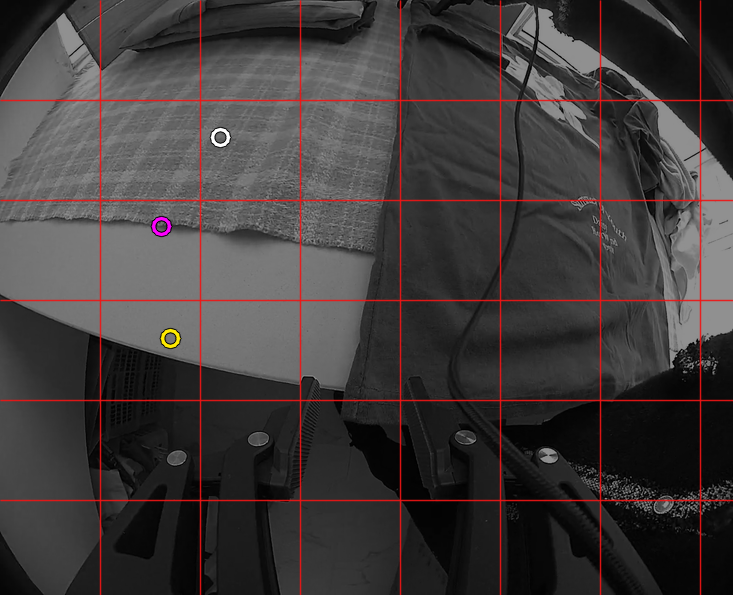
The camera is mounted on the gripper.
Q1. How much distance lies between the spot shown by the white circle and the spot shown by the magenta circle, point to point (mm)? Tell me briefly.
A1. Best guess: 74mm.

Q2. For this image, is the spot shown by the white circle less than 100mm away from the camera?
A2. No.

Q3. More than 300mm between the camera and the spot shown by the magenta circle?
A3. No.

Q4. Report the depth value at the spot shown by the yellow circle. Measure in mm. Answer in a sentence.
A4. That's 124mm.

